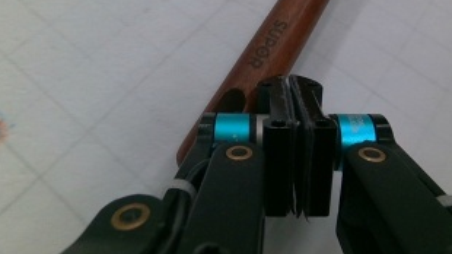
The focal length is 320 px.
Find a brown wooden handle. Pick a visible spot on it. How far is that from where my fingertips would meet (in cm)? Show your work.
Where the fingertips would meet: pixel (283, 108), depth: about 11.4 cm
Brown wooden handle: pixel (270, 54), depth: about 9.9 cm
Forward = object depth - fingertip depth = 9.9 - 11.4 = -1.5 cm
Right of the fingertips: about -0.5 cm
Down from the fingertips: about -1.8 cm
Distance = sqrt(forward^2 + right^2 + down^2) = sqrt((-1.5)^2 + (-0.5)^2 + (-1.8)^2) = 2.4 cm
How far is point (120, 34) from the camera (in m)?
0.130
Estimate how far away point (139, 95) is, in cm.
11.9
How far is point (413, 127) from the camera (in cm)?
12.1
